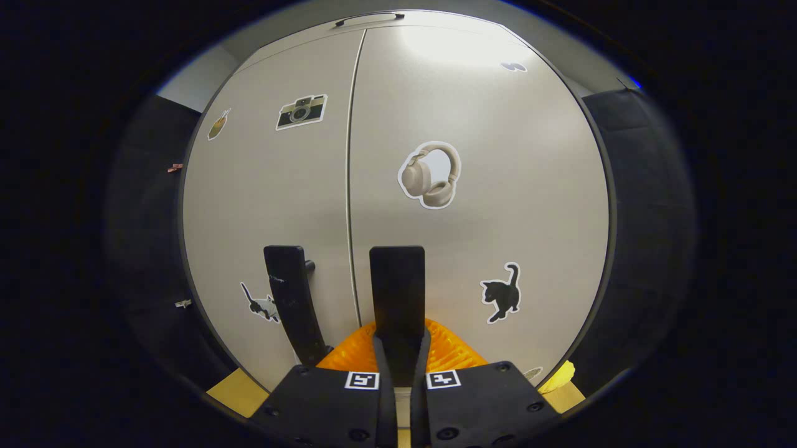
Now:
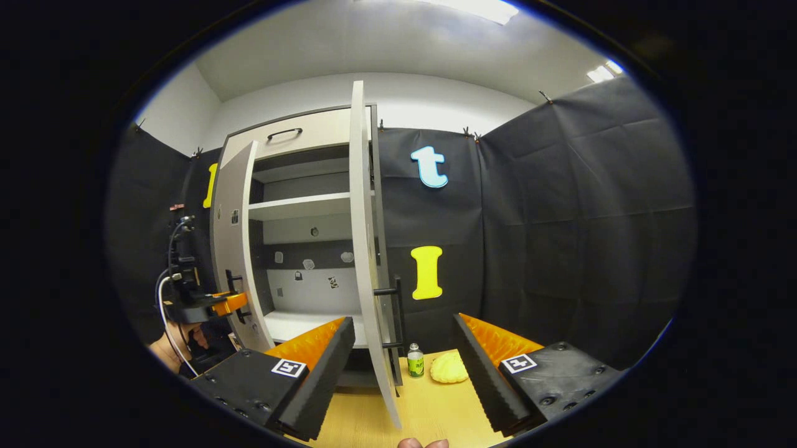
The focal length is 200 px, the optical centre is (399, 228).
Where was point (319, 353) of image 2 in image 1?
on the gripper
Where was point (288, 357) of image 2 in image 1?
on the gripper
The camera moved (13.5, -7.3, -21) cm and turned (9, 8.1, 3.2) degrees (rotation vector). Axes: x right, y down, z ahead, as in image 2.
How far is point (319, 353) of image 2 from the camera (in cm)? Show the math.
Same point in image 1: it moves with the camera, so can't triangulate
Estimated depth: about 8.5 cm
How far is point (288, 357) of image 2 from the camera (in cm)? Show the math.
Same point in image 1: it moves with the camera, so can't triangulate
Estimated depth: about 7.4 cm
